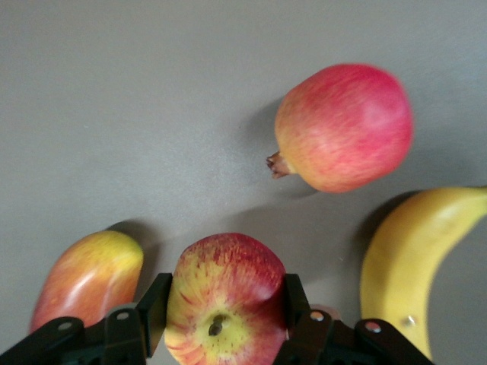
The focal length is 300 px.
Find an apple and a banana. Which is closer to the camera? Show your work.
Apple: pixel (225, 303), depth ≈ 13.4 cm
Banana: pixel (412, 242), depth ≈ 18.6 cm
Comparison: 13.4 < 18.6
Closer: apple
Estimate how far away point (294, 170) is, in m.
0.178
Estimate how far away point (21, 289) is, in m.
0.259
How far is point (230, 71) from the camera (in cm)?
21.8
